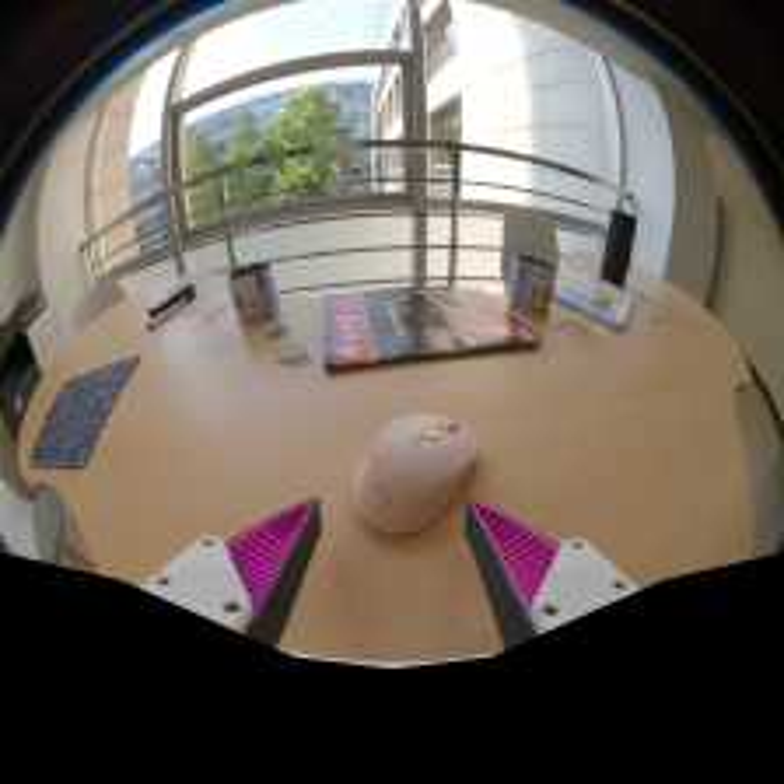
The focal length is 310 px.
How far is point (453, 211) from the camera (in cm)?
149.5
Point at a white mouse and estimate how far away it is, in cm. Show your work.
Position in the image: (418, 463)
Opposite edges: (375, 447), (448, 496)
Size in the image = √((448 − 375)² + (496 − 447)²) = 88 px
Real size ≈ 6.1 cm
Depth = focal length × real size ÷ size in the image = 310 × 6.1 ÷ 88 = 21.5 cm
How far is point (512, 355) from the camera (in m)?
0.36
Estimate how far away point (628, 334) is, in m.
0.41
